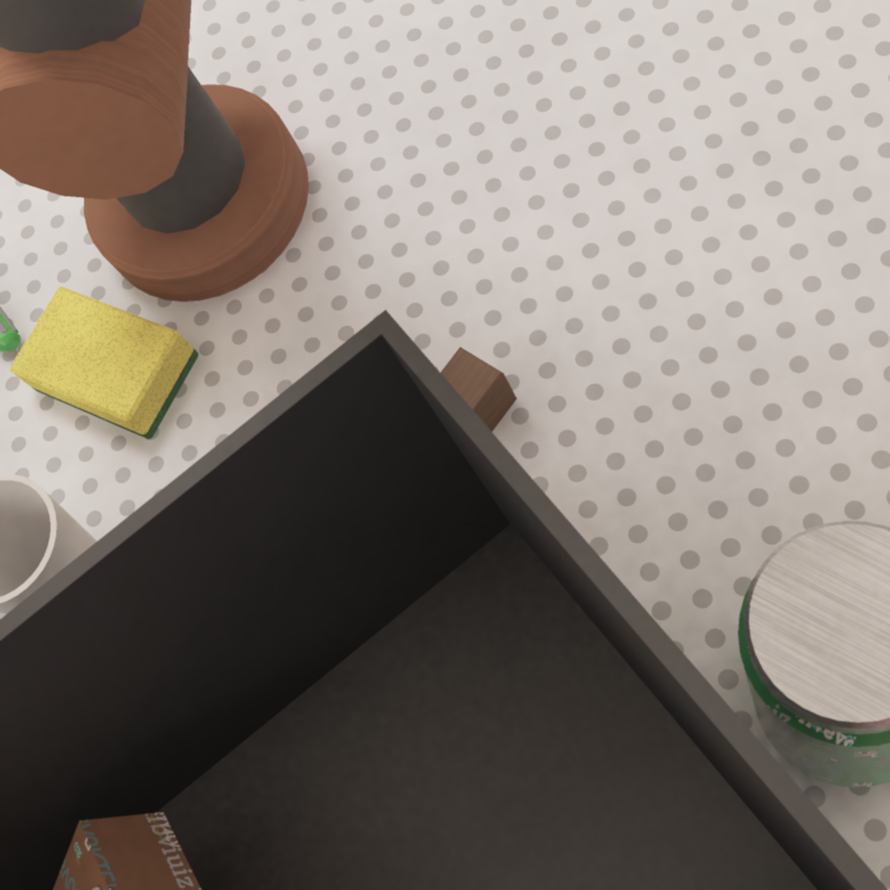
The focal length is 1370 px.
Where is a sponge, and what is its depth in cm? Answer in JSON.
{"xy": [105, 361], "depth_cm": 75.1}
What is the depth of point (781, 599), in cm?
50.8
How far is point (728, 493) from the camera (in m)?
0.664
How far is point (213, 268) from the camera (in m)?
0.754
